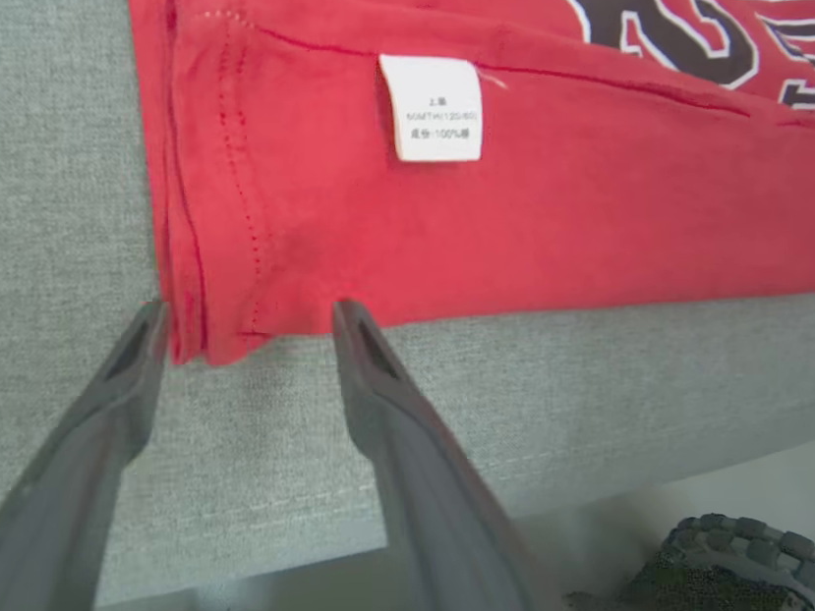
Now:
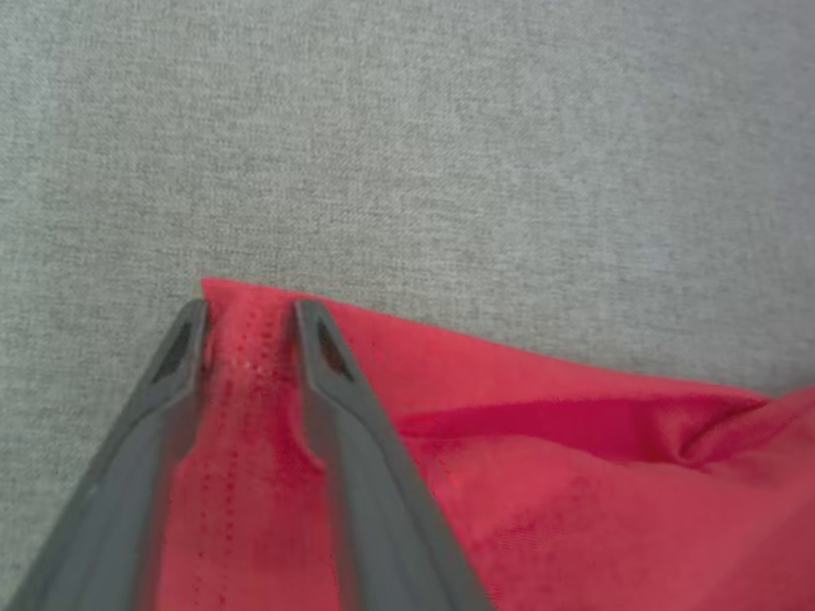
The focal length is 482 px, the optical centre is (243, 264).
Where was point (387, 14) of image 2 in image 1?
out of view
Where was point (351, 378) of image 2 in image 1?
on the gripper
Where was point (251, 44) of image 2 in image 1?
out of view
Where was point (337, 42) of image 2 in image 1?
out of view
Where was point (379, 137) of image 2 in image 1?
out of view
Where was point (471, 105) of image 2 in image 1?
out of view
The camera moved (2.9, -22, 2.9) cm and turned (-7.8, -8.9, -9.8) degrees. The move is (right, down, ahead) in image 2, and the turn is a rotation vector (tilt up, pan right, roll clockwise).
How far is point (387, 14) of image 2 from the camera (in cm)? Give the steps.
In image 1: out of view, so can't triangulate
Depth ≈ 11.7 cm
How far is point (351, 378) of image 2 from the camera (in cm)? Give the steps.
In image 1: it moves with the camera, so can't triangulate
Depth ≈ 7.8 cm
